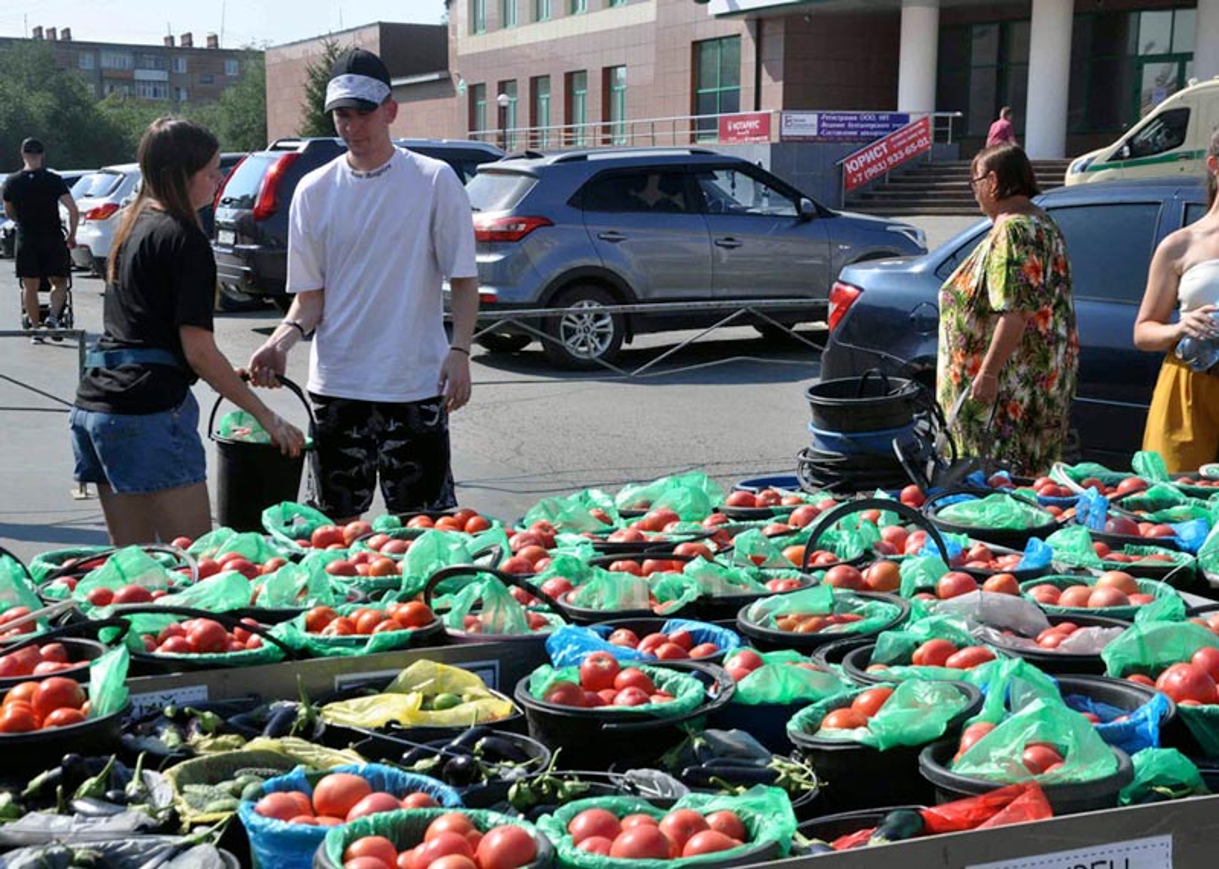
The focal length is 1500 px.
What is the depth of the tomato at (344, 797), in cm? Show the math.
Endpoints: (313, 792), (372, 792)
True size ≈ 9.0 cm
Size in the image = 372 - 313 = 59 px
Depth = focal length · true size / size in the image = 1500 · 9.0 / 59 = 228.8 cm
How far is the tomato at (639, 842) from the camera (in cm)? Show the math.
Endpoints: (610, 846), (671, 846)
True size ≈ 8.5 cm
Size in the image = 671 - 610 = 61 px
Depth = focal length · true size / size in the image = 1500 · 8.5 / 61 = 209.0 cm
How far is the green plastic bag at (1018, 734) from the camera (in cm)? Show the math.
Endpoints: (951, 765), (1117, 768)
True size ≈ 27.2 cm
Size in the image = √((1117 - 951)² + (768 - 765)²) = 166 px
Depth = focal length · true size / size in the image = 1500 · 27.2 / 166 = 245.8 cm
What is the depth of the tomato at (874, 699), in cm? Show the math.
Endpoints: (888, 685), (864, 715)
True size ≈ 7.0 cm
Size in the image = √((888 - 864)² + (715 - 685)²) = 38 px
Depth = focal length · true size / size in the image = 1500 · 7.0 / 38 = 276.3 cm
